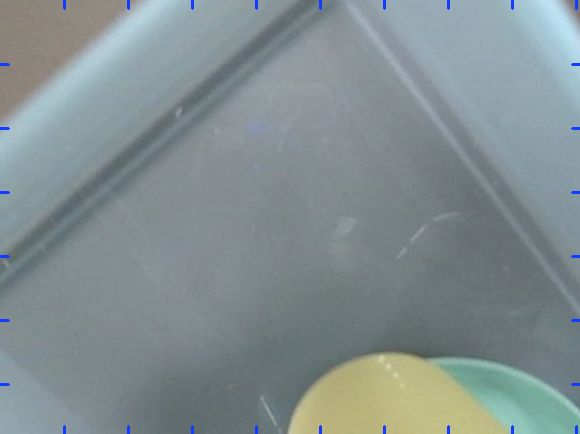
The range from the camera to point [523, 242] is 9.8 inches.
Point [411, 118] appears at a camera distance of 9.5 inches.
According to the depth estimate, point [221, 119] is 9.4 inches from the camera.
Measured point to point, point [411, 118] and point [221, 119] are 2.6 inches apart.
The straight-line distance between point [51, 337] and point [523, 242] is 6.9 inches.
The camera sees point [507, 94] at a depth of 9.4 inches.
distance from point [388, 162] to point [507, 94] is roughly 1.9 inches
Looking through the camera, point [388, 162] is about 9.6 inches away.
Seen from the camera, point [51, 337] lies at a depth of 9.9 inches.
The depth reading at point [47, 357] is 9.9 inches.
